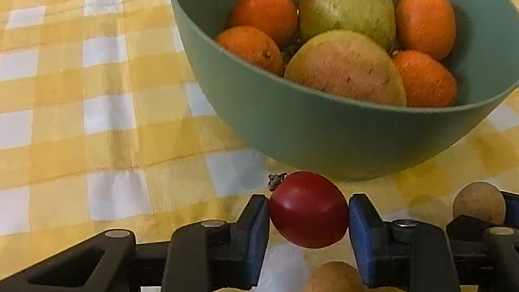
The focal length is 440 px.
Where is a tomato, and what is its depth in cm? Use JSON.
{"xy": [308, 208], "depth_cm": 14.8}
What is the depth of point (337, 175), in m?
0.209
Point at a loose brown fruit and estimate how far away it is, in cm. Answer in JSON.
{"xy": [332, 288], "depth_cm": 16.8}
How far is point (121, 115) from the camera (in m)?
0.230
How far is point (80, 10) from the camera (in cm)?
28.8
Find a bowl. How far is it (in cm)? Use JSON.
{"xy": [324, 132], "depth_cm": 17.1}
